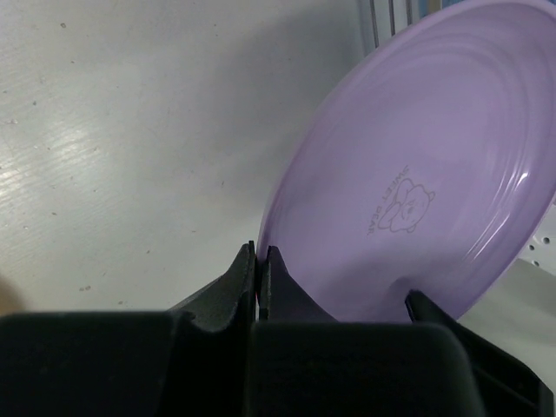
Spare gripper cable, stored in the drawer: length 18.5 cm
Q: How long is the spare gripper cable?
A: 18.5 cm
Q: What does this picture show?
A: A wrist camera view of a dark gripper with a light purple dish between its fingers, over a pale speckled surface.
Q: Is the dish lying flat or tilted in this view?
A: It's tilted, with its rim at the gripper fingers.
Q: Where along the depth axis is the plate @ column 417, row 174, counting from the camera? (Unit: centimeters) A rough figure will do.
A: 18
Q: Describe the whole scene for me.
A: A black gripper is at the bottom of the view, with a shallow purple plate-like dish at its fingers. The dish has a small cartoon animal drawing and some lettering on it. Behind it is a pale, slightly shiny surface with small specks, and parts of other objects show at the right edge.
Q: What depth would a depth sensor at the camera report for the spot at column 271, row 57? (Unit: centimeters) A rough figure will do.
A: 31
